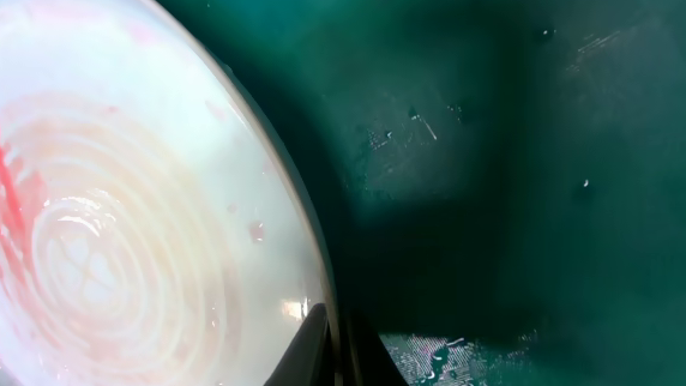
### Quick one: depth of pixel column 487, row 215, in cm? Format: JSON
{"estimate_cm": 8.4}

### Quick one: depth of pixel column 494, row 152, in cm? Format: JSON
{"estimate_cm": 8.0}

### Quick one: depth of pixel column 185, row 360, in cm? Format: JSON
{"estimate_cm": 11.5}

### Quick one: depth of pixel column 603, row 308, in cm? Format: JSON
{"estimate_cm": 8.2}

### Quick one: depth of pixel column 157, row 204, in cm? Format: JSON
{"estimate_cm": 10.1}

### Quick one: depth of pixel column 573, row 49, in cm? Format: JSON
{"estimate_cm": 7.1}

